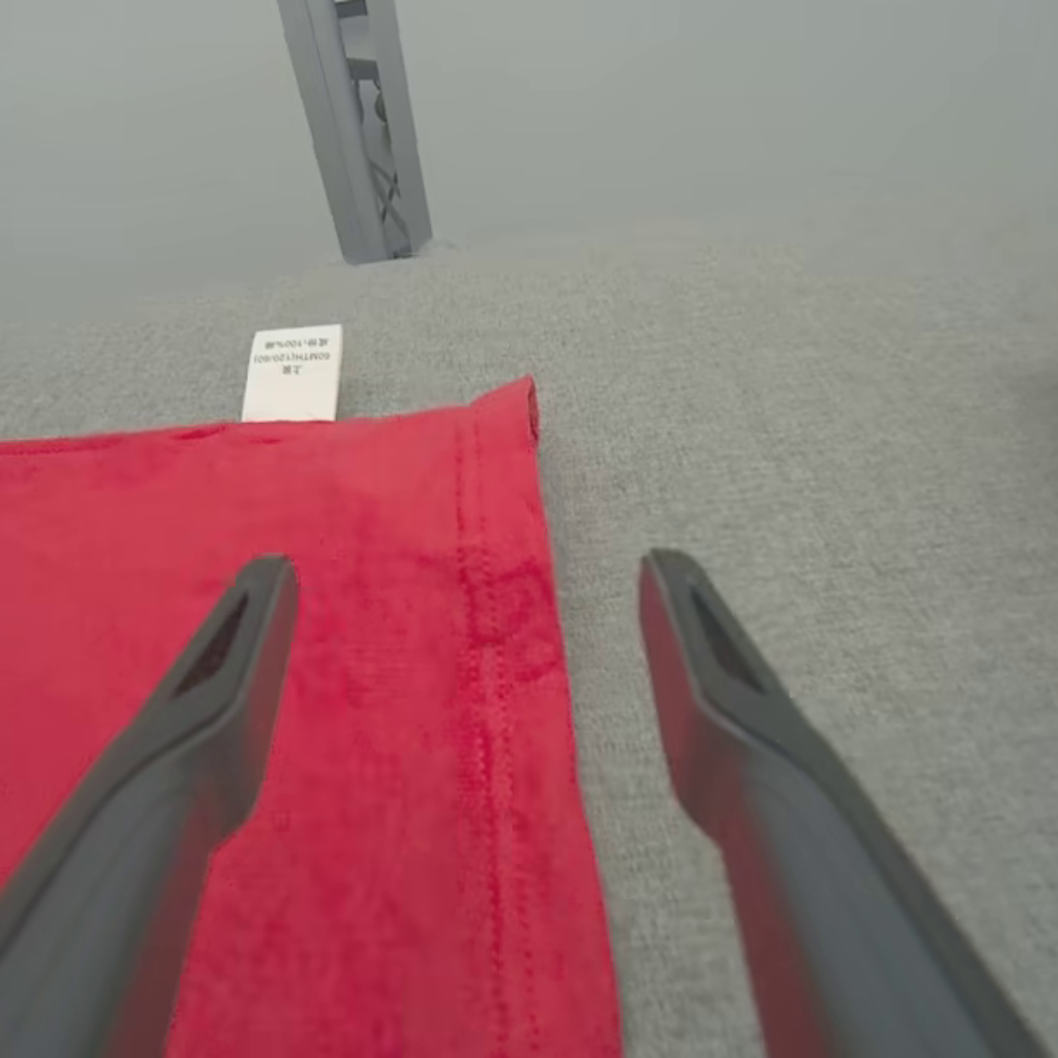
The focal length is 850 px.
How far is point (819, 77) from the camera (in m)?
0.583
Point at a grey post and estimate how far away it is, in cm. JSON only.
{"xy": [326, 44], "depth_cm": 57.1}
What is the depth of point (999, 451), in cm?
20.3
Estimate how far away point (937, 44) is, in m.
0.570
